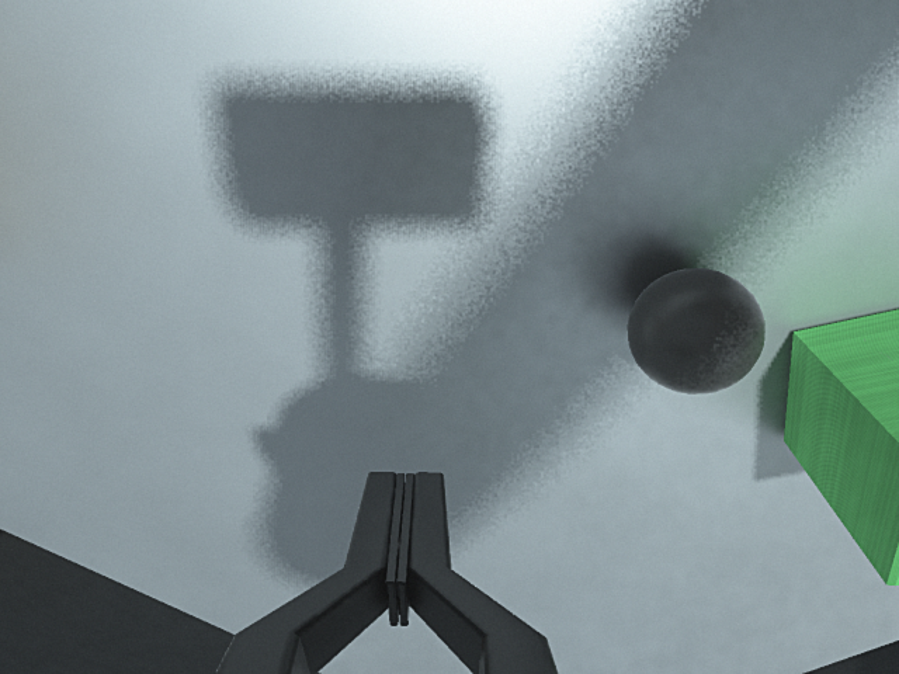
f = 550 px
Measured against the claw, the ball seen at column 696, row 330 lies right.
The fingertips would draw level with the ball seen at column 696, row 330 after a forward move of 4cm.
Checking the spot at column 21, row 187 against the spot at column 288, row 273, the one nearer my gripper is the spot at column 288, row 273.
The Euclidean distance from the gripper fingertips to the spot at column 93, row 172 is 13cm.
